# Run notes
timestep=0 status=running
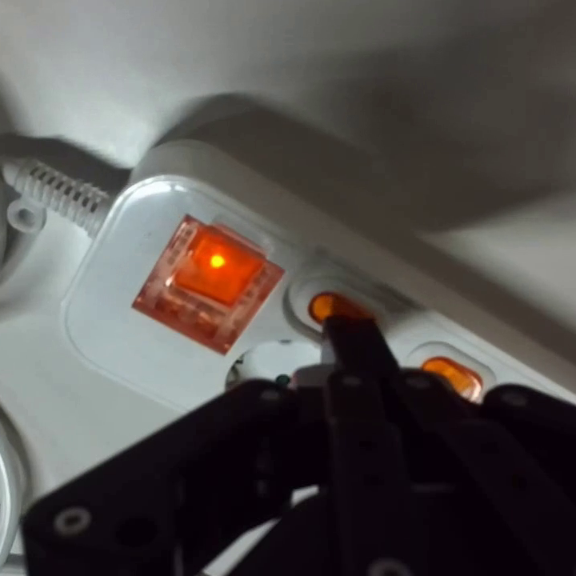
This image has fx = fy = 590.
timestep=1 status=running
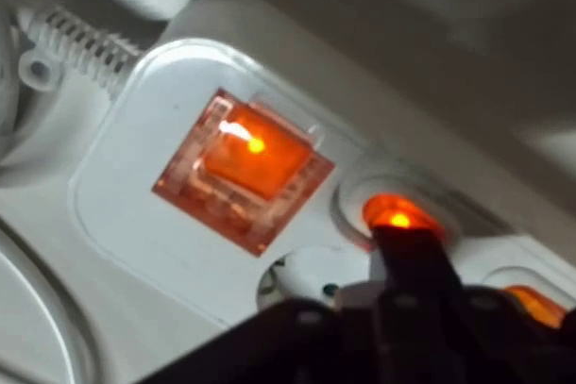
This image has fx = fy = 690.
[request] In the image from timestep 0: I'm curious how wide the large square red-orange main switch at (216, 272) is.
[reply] 33 millimetres
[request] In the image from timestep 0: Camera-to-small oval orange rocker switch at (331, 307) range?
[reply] 175 millimetres
